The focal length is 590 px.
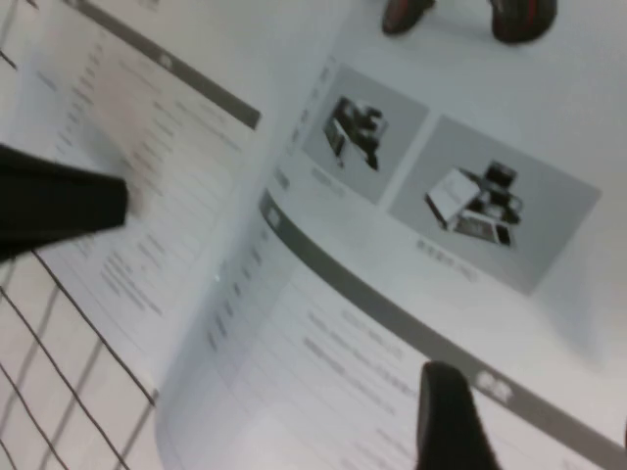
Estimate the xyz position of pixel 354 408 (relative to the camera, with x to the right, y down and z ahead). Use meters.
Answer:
(0.013, 0.048, 0.176)

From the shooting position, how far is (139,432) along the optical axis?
26.7 cm

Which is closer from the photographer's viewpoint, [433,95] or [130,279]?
[433,95]

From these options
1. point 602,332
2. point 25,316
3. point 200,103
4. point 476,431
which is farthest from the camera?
point 25,316

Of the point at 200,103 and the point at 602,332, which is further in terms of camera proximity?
the point at 200,103

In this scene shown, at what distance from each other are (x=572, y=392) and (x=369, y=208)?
0.242 feet

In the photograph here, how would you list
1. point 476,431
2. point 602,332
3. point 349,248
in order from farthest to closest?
point 349,248 → point 602,332 → point 476,431

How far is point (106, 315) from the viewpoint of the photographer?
282 millimetres

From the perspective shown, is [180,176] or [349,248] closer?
[349,248]

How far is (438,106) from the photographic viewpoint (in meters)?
0.166

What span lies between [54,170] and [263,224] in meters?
0.096

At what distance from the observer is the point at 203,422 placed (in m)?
0.223

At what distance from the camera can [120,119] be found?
272 mm

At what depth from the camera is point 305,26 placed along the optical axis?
207mm

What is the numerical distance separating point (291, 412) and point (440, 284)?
0.219 ft

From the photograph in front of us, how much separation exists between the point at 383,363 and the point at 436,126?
0.225 ft

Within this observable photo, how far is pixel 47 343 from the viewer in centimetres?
31.5

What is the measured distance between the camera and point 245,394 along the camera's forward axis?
0.676 ft

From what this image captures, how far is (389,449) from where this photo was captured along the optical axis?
6.57 inches

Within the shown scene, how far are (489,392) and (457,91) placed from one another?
0.262ft

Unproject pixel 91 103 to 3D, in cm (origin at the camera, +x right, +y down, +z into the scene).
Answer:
(-10.5, -6.9, 28.7)

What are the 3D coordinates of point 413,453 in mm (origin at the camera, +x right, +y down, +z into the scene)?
(28, 56, 162)

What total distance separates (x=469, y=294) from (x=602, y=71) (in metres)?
0.060
